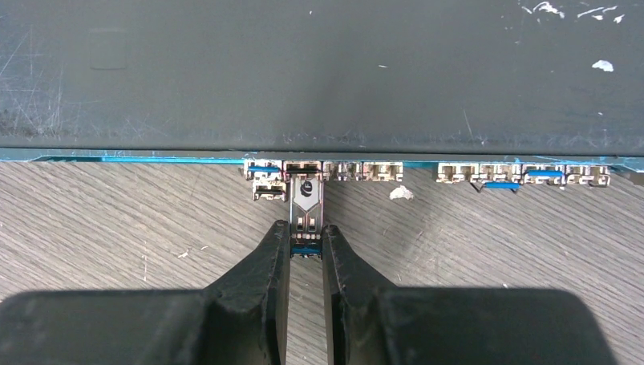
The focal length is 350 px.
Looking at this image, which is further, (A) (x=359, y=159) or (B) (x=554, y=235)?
(B) (x=554, y=235)

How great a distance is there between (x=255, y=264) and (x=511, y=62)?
0.10 metres

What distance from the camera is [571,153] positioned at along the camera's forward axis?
109 mm

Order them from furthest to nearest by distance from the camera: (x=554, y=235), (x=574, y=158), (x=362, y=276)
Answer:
1. (x=554, y=235)
2. (x=574, y=158)
3. (x=362, y=276)

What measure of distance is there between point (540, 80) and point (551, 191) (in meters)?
0.06

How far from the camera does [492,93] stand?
110 millimetres

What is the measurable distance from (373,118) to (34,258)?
17.7cm

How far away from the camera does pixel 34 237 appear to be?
165 mm

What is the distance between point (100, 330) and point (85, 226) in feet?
0.53

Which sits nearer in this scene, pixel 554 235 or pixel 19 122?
pixel 19 122

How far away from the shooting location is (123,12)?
0.11 m

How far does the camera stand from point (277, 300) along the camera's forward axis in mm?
81

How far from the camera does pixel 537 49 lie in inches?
4.28

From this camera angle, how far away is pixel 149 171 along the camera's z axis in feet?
0.53

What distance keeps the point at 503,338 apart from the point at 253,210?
13.6 centimetres

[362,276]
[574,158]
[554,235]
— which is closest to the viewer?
[362,276]

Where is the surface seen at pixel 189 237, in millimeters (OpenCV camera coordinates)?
(-62, 26, 161)

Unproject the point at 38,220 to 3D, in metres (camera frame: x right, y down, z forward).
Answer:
(-0.139, 0.018, 0.165)

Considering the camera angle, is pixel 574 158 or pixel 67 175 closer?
pixel 574 158

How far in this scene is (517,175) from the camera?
0.12 meters

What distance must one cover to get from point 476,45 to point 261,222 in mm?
109

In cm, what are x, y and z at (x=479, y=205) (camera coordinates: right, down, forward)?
(6.9, 1.0, 15.3)

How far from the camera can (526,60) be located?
0.358 feet
